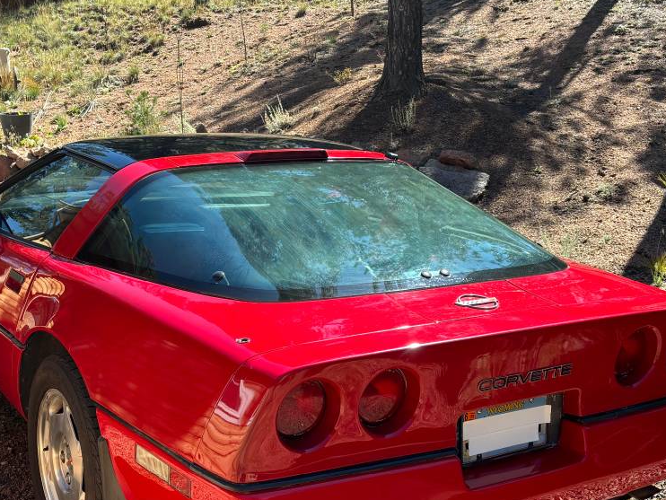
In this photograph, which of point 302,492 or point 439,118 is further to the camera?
point 439,118

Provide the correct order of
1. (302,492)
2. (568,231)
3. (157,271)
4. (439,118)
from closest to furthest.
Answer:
1. (302,492)
2. (157,271)
3. (568,231)
4. (439,118)

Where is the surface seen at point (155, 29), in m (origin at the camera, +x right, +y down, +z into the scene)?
(-4.02, -4.99, 19.49)

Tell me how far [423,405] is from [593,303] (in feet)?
2.34

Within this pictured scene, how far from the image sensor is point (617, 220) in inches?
310

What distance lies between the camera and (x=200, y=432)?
85.6 inches

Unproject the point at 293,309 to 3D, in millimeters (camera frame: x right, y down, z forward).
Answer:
(-111, 167, 2417)

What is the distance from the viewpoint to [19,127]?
503 inches

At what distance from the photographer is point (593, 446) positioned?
257 cm

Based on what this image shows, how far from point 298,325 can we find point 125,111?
12649mm

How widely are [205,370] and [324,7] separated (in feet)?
57.7

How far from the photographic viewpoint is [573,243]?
744 centimetres

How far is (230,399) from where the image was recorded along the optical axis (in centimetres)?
211

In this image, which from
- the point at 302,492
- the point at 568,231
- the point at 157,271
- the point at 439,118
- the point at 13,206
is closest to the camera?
the point at 302,492

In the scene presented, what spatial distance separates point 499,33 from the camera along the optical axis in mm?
15041

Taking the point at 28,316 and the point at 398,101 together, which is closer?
the point at 28,316

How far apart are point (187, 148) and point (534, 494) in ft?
6.22

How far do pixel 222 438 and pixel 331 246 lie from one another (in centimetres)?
92

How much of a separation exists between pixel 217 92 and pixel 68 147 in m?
10.6

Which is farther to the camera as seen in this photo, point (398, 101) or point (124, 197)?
point (398, 101)

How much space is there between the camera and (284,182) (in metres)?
3.21

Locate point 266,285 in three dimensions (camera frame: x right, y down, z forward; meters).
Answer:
(-0.20, 0.10, 2.55)

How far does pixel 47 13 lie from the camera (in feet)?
71.3
